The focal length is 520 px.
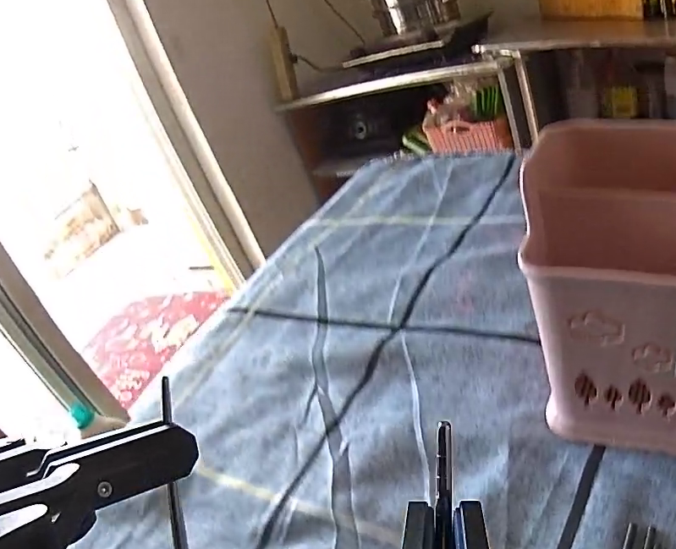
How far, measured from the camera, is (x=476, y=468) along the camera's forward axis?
256 millimetres

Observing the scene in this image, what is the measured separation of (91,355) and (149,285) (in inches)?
20.88

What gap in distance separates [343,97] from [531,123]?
22.01 inches

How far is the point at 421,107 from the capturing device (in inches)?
58.65

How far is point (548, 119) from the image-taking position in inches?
51.33

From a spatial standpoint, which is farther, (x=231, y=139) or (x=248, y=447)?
(x=231, y=139)

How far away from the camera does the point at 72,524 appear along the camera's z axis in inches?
4.72

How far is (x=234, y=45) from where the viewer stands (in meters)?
1.432

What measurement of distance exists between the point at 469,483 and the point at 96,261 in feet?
12.825

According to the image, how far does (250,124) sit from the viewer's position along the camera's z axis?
1520 millimetres

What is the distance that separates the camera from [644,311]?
18.6 cm

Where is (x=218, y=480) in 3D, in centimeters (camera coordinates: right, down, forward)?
(-8.5, 13.5, 33.0)

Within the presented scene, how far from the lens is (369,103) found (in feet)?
5.170

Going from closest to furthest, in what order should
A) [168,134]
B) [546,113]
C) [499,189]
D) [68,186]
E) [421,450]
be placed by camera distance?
[421,450] → [499,189] → [546,113] → [168,134] → [68,186]

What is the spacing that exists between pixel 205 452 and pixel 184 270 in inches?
91.34

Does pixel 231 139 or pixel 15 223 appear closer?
pixel 231 139

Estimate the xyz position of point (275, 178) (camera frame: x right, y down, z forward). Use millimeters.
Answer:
(-201, -305, 1619)

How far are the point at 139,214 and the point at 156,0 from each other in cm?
265.6

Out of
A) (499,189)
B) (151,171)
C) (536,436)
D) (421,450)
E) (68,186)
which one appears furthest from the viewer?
(68,186)

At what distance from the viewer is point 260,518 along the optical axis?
0.946ft

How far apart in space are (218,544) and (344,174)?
4.721 feet

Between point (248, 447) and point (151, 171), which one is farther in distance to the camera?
point (151, 171)

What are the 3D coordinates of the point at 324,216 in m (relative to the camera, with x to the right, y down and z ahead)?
(-0.017, -0.069, 0.617)
